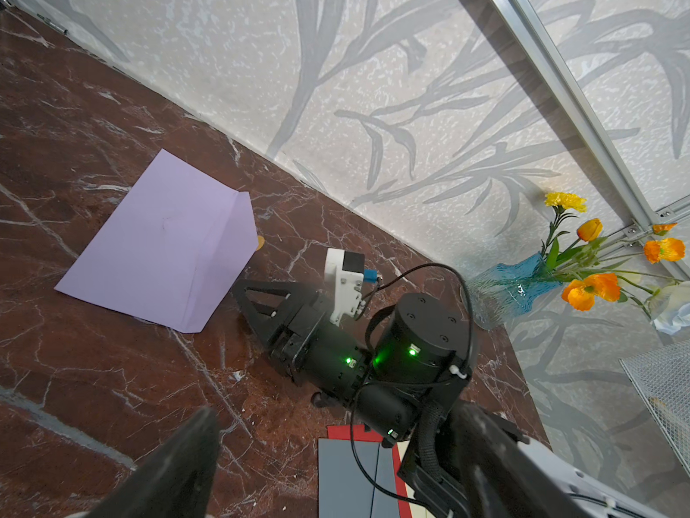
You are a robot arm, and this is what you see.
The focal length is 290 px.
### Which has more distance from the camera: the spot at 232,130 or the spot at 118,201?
The spot at 232,130

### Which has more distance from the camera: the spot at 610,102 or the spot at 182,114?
The spot at 610,102

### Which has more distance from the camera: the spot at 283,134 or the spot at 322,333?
The spot at 283,134

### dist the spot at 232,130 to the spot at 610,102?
~683 mm

